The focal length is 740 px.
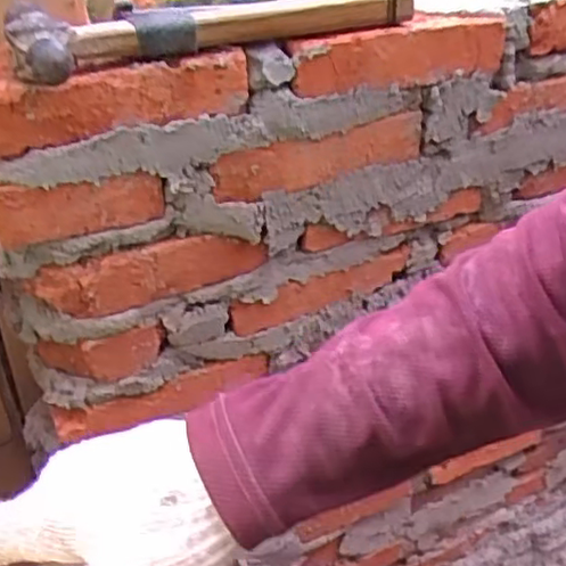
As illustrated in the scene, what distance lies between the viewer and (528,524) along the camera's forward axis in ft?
3.90

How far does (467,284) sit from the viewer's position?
34.2 cm

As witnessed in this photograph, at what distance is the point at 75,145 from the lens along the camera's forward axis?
500 millimetres

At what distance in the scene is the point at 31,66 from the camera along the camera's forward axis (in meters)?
0.45

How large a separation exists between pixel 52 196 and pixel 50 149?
0.04 m

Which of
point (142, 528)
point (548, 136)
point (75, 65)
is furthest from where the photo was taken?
point (548, 136)

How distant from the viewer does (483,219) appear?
73.3cm

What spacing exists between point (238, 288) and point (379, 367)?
320 millimetres

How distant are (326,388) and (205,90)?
0.904 feet

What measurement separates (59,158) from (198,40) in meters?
0.12

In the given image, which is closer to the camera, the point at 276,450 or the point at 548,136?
the point at 276,450

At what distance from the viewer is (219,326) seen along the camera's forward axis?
0.65 metres

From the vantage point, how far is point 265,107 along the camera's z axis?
55.0 cm

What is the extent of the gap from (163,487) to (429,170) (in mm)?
427

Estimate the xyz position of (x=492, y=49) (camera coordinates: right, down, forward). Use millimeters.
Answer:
(176, -196, 606)

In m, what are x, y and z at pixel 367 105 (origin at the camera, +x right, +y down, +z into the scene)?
(0.068, -0.143, 0.584)

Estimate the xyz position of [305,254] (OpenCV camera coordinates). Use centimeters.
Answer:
(2.0, -2.5, 65.5)

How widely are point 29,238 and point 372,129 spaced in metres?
0.28

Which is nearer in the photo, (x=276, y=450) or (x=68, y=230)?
(x=276, y=450)

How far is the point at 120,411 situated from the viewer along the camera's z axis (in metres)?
0.65

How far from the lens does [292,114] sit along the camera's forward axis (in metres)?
0.56

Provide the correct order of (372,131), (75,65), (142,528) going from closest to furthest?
(142,528) < (75,65) < (372,131)

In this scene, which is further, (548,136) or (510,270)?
(548,136)
